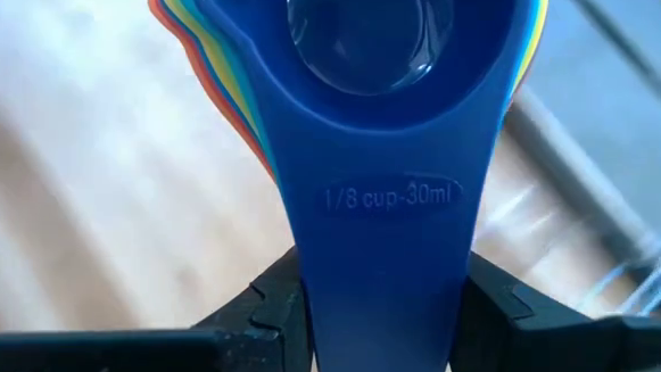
The distance between the lens and the stacked flat handles at x=382, y=270 is 8 centimetres.
Comparing how far the surface at x=341, y=125 and the surface at x=603, y=5 are from the camera, the nearer is the surface at x=341, y=125.
Along the camera's viewing axis, the surface at x=462, y=122 is 7 centimetres out.
In this photo, of the surface at x=73, y=282 and the surface at x=278, y=105, the more distant one is the surface at x=73, y=282.
